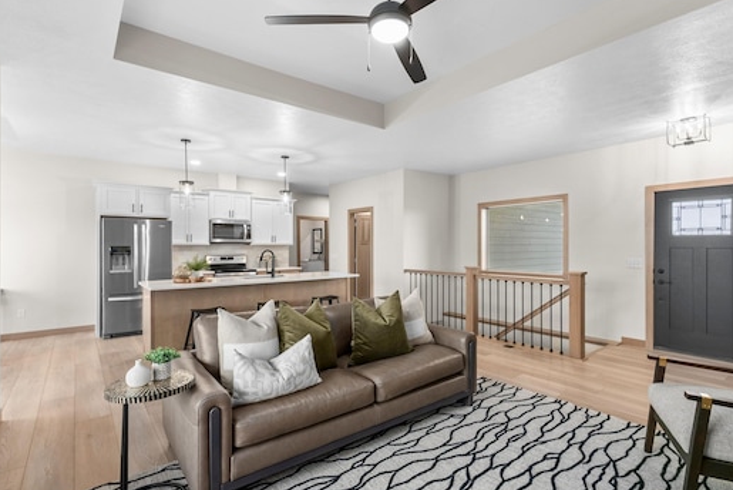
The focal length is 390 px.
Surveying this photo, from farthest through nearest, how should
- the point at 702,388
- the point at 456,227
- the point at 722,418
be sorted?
1. the point at 456,227
2. the point at 702,388
3. the point at 722,418

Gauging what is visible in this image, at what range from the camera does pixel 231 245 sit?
7133 mm

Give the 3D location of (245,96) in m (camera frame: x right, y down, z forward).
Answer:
(-1.04, -1.28, 3.44)

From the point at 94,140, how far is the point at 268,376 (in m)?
4.43

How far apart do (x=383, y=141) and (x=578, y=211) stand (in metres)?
2.93

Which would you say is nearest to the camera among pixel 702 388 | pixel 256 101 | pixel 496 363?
pixel 702 388

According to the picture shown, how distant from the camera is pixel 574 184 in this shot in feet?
17.9

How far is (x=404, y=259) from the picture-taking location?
21.6ft

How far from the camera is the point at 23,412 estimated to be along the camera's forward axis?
3.04 metres

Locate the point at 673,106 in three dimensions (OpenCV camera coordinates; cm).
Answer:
(290, -130, 365)

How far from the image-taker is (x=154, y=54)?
9.73 feet

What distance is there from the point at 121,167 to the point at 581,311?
6819 millimetres

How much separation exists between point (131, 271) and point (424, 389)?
16.1ft

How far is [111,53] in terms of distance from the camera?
2.78 metres

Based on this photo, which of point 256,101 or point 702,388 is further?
point 256,101

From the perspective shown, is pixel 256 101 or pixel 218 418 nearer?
pixel 218 418

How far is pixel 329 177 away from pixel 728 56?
569 cm

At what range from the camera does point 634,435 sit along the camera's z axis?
2.58 meters

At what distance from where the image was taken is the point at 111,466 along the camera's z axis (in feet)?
7.60

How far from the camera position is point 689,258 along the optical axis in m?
4.46

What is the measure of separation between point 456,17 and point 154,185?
5.47m

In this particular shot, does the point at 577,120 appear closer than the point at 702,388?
No

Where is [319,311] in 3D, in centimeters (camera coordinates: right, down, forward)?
(-34, 49, 286)
